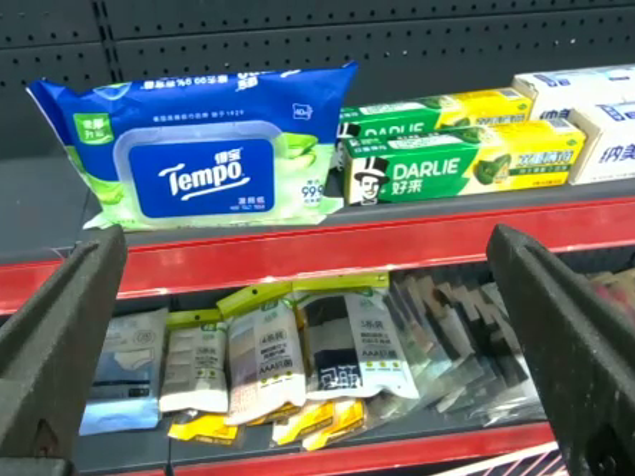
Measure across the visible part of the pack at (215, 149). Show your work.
Actual size ≈ 19.0 cm
Edge pixels: (70, 157), (335, 143)
Apparent size = √((335 − 70)² + (157 − 143)²) = 265 px
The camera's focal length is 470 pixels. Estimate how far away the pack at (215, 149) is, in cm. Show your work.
Distance = focal length × actual size / apparent size = 470 × 19.0 / 265 = 33.7 cm
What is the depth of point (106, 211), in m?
0.35
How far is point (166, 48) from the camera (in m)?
0.55
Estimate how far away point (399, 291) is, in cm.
78.3
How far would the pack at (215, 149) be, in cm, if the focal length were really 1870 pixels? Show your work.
Distance = focal length × actual size / apparent size = 1870 × 19.0 / 265 = 134.1 cm
